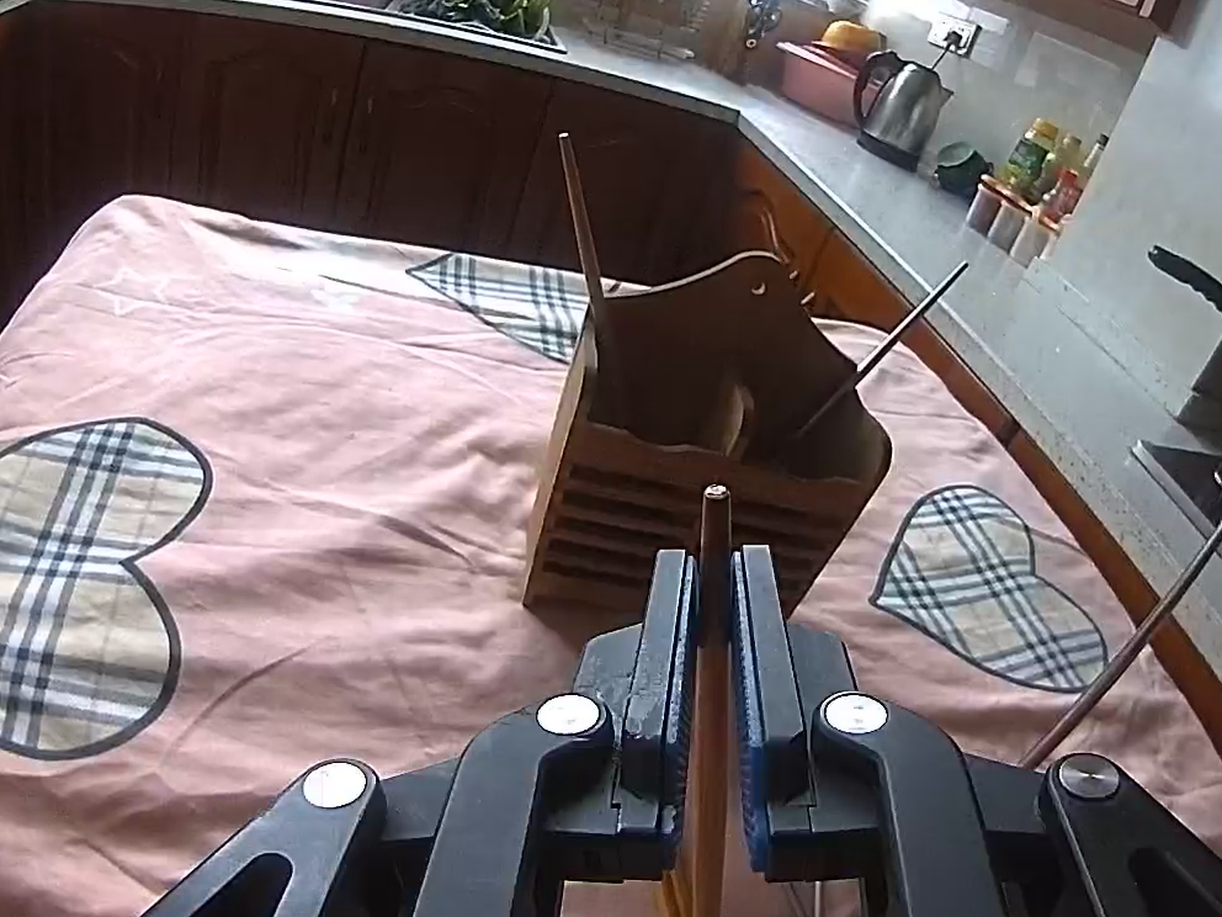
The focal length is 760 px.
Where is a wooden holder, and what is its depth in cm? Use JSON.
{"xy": [723, 364], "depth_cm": 36.7}
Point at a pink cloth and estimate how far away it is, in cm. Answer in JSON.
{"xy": [340, 587], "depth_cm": 31.9}
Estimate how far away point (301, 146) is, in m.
1.208
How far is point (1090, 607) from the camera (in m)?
0.515
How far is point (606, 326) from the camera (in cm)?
34.7
